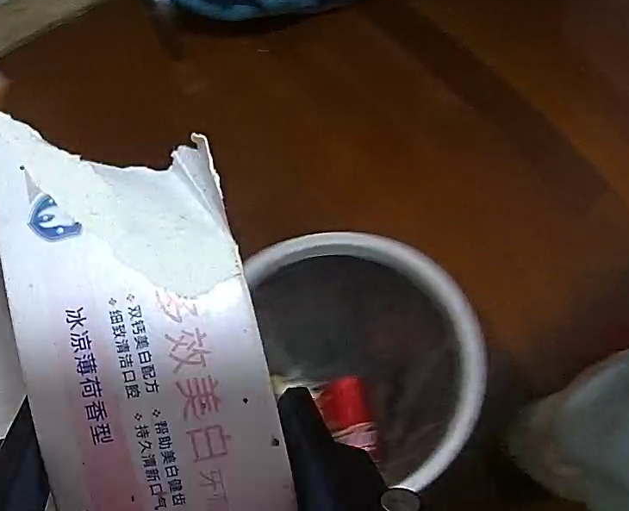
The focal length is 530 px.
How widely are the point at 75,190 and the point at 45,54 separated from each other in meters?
1.206

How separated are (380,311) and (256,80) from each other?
597 mm

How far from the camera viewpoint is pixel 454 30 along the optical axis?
3.363 feet

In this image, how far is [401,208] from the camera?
2.696 feet

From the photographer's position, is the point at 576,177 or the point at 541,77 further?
the point at 541,77

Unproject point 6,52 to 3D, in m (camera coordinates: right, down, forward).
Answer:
(-0.734, -0.521, 1.090)

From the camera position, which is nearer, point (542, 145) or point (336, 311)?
point (336, 311)

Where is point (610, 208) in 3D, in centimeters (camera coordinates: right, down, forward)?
(52.0, -7.8, 81.5)

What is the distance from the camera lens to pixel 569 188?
834 mm

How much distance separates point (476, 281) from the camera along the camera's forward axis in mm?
760

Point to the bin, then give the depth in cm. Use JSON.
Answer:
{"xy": [457, 315], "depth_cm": 44.1}

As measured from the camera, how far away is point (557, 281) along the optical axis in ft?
2.478

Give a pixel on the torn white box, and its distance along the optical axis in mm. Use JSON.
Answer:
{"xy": [147, 393], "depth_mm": 95}

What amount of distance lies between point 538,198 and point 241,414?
833mm

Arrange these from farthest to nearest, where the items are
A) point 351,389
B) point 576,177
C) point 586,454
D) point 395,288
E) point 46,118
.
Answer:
point 46,118 → point 576,177 → point 351,389 → point 395,288 → point 586,454

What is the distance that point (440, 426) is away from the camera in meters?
0.429

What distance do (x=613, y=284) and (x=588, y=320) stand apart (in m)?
0.086

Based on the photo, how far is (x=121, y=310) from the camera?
0.096m

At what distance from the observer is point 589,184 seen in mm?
838
